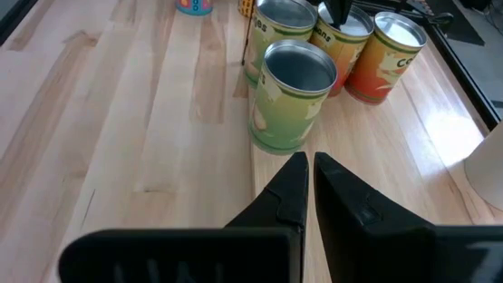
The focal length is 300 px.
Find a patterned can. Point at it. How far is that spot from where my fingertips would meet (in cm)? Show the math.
Where the fingertips would meet: at (317, 168), depth ≈ 10.9 cm
Patterned can: at (397, 39), depth ≈ 33.6 cm
Forward = object depth - fingertip depth = 33.6 - 10.9 = 22.7 cm
Right of the fingertips ≈ 11.4 cm
Down from the fingertips ≈ -10.8 cm
Distance = √(forward² + right² + down²) = √(22.7² + 11.4² + (-10.8)²) = 27.6 cm
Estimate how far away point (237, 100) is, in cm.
40.2
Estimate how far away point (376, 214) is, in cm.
6.2
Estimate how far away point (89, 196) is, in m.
0.279
